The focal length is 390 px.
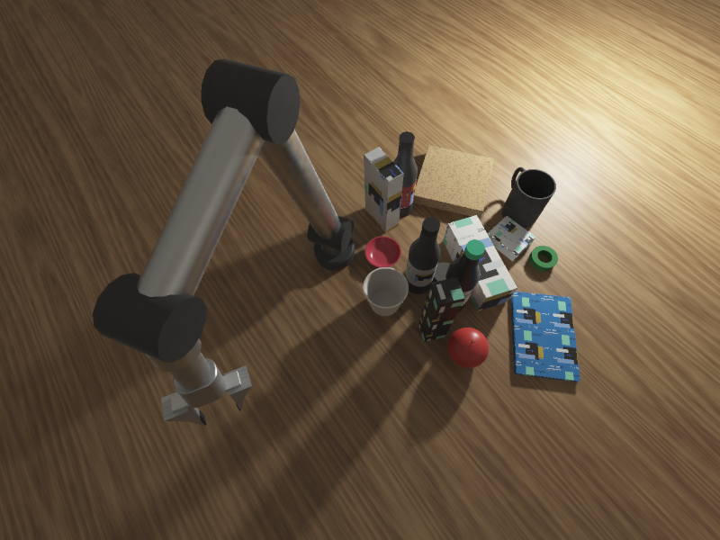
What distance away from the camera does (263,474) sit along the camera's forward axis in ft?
2.31

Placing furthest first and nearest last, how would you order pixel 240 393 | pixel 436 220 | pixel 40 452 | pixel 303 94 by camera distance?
pixel 303 94, pixel 40 452, pixel 436 220, pixel 240 393

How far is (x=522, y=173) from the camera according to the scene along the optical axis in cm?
85.7

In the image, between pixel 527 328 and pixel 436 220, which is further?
pixel 527 328

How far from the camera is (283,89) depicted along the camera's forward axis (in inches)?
15.34

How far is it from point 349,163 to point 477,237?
1.331ft

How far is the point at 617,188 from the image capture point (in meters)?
0.97

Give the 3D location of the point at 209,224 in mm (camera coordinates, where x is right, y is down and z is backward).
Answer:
(-150, -45, -386)

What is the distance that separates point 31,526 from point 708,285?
1.40m

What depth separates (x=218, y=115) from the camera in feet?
1.28

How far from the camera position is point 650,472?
0.69m

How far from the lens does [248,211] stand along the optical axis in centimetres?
97.0

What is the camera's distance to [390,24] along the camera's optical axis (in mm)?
1303

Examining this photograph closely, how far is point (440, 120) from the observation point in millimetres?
1093

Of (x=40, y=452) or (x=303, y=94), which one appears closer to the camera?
(x=40, y=452)

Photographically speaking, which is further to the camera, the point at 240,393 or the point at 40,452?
the point at 40,452

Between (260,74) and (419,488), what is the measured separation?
2.246ft

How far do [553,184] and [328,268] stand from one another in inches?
20.85

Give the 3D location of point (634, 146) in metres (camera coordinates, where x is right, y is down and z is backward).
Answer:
(0.727, -0.328, -1.027)

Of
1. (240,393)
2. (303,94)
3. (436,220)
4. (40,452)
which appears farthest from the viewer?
(303,94)

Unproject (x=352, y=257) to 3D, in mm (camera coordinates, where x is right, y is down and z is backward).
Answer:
(-17, -28, -884)

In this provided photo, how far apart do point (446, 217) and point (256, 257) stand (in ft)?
1.53

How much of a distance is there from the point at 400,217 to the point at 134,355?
2.177 feet
